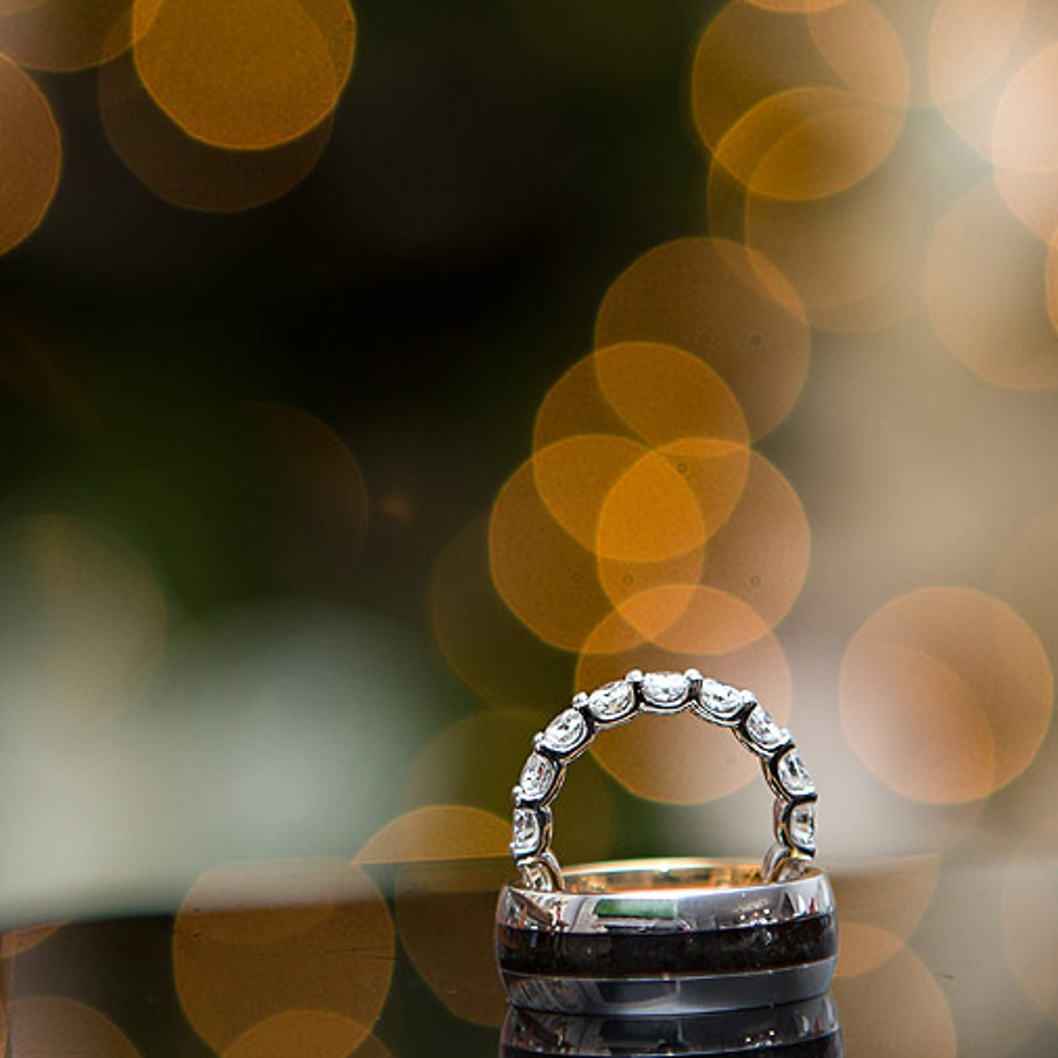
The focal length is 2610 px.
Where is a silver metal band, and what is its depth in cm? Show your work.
Pixel: (668, 990)
Endpoints: (504, 996), (829, 985)
Span in the image = √((829 − 504)² + (996 − 985)²) = 325 px
Actual span ≈ 2.1 cm
Depth = focal length × actual span / span in the image = 2610 × 2.1 / 325 = 16.9 cm
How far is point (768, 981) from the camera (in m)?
0.170
